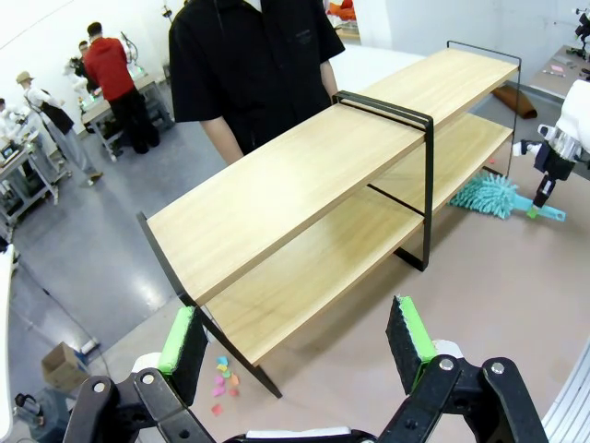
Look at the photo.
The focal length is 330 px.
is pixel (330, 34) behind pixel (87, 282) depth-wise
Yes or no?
no
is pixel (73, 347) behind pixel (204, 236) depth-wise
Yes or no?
yes
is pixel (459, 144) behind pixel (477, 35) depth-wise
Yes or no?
no
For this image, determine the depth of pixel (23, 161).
9.2ft
